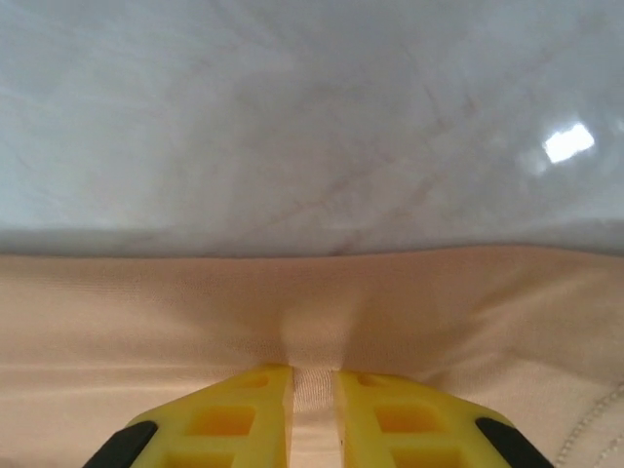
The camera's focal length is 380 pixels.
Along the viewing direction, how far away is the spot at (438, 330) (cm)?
That's 7.7 centimeters.
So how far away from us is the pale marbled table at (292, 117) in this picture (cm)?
5.8 centimeters.
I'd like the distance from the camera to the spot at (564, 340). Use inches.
3.0 inches.
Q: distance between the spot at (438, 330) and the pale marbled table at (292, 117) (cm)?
I'd say 5.0 centimeters.
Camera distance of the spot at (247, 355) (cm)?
Approximately 8.5 centimeters.
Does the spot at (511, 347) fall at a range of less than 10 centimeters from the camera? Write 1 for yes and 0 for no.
1
